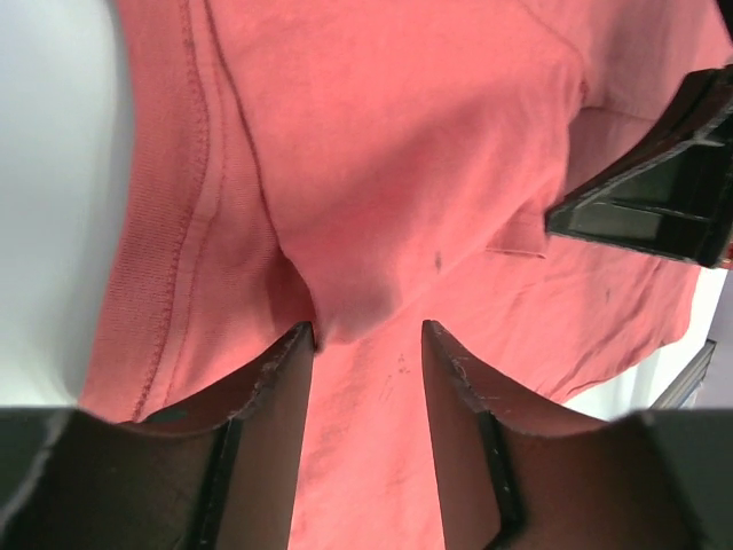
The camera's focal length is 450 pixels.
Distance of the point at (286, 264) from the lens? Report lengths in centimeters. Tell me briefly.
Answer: The distance from the camera to the point at (286, 264) is 16.4 centimeters.
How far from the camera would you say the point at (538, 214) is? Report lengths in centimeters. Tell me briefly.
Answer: The point at (538, 214) sits 24.1 centimeters from the camera.
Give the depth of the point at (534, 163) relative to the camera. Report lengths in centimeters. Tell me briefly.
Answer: The z-distance from the camera to the point at (534, 163) is 21.3 centimeters.
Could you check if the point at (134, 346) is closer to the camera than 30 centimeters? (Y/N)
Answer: Y
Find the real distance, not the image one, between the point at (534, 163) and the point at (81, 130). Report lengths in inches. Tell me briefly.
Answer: The point at (81, 130) lies at a distance from the point at (534, 163) of about 7.2 inches.
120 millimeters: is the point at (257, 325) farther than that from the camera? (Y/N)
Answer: Y
